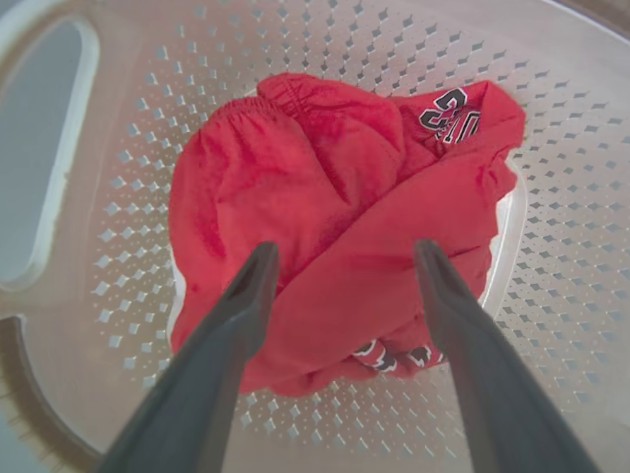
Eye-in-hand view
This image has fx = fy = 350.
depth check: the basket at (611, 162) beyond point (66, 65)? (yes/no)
No.
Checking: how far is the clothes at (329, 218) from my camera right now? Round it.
Around 7 in.
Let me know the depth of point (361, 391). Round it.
Around 9 in.
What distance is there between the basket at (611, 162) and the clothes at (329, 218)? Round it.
Around 7 in.
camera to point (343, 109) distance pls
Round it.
Around 8 in.
